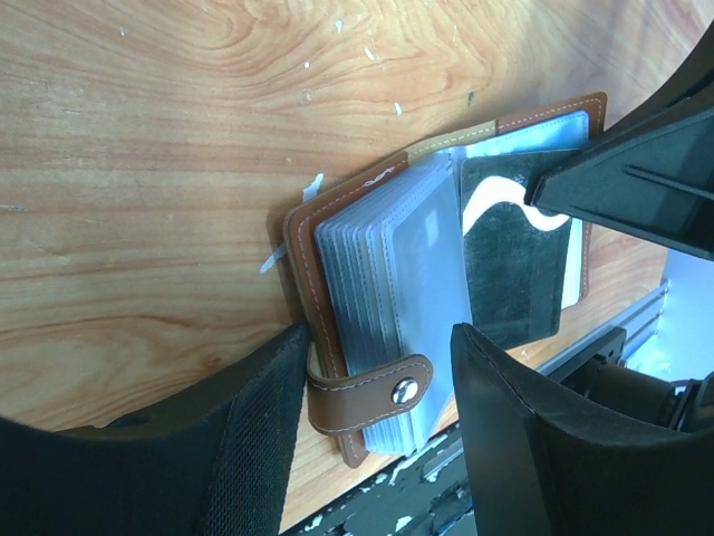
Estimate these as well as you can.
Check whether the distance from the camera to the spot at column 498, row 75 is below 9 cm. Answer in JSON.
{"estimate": false}
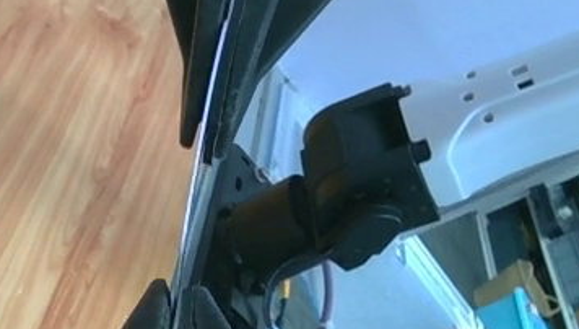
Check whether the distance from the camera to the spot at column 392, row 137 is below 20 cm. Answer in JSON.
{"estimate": false}
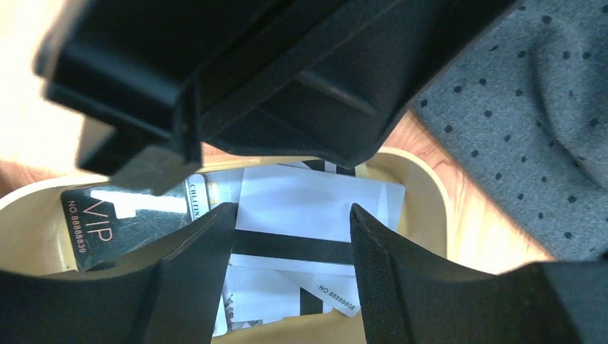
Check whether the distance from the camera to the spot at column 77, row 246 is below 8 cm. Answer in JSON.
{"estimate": false}
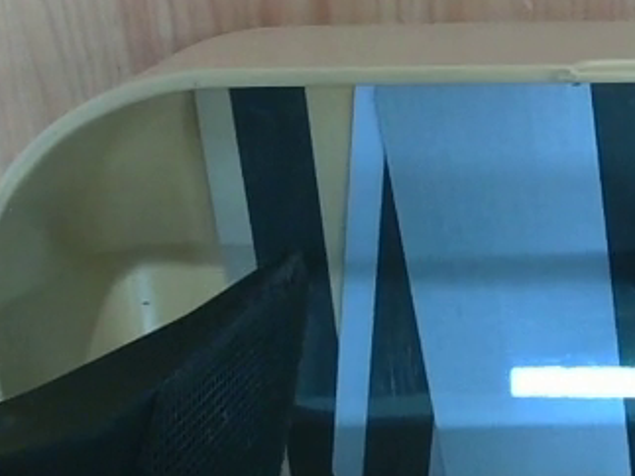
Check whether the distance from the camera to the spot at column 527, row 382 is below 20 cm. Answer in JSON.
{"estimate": true}
